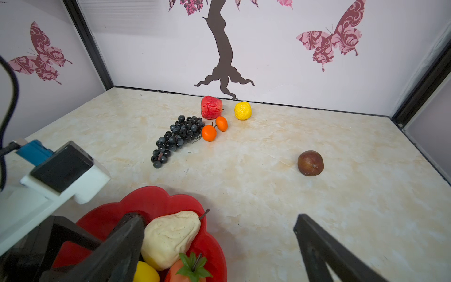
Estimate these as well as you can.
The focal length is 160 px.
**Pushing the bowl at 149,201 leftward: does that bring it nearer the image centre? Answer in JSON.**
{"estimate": "no"}

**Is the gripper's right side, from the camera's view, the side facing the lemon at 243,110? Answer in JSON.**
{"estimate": "yes"}

